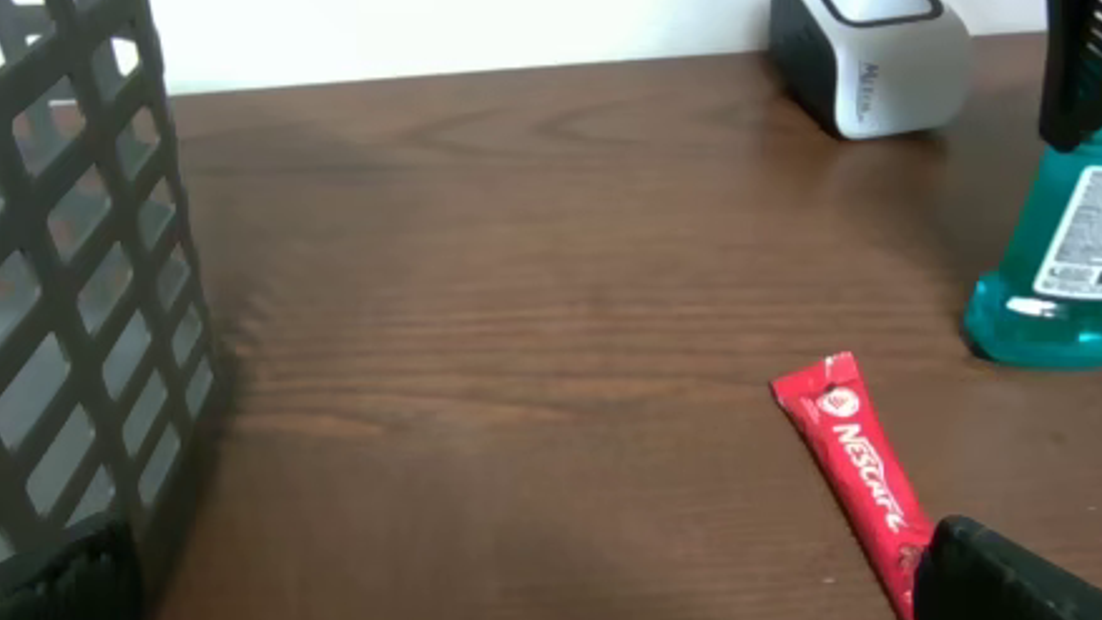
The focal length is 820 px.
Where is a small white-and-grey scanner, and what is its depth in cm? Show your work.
Pixel: (872, 46)
Edges: (771, 37), (967, 37)
Size in pixels = 967 - 771 = 196 px
Real size ≈ 11.7 cm
Depth = focal length * real size / size in pixels = 820 * 11.7 / 196 = 48.9 cm
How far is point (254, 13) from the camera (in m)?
0.559
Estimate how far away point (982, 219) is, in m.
0.426
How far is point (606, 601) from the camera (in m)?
0.262
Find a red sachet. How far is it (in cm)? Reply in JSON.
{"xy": [822, 395], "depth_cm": 31.3}
